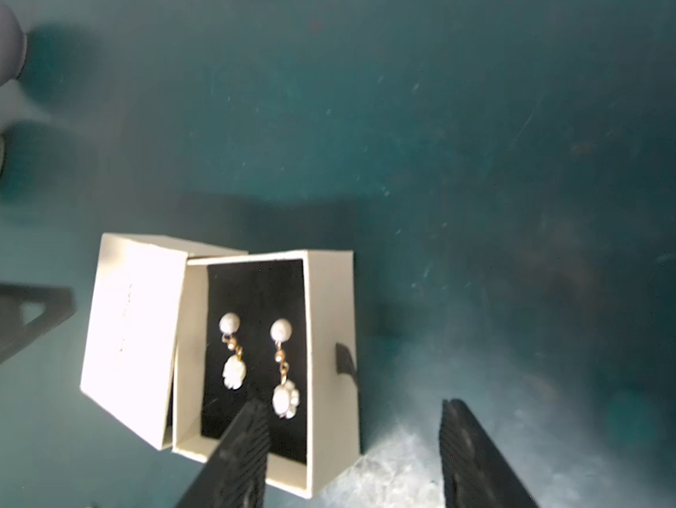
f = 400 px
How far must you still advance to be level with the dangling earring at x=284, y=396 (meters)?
0.039 metres
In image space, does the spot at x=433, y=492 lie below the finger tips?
yes
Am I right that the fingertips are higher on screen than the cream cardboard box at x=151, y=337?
no
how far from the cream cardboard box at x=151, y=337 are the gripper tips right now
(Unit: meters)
0.126 metres
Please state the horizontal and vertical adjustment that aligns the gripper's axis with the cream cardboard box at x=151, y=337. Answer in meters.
0.089 metres left and 0.047 metres down
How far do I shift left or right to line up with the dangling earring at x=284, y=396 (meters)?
0.022 metres left
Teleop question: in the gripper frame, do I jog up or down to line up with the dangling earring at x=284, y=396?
down
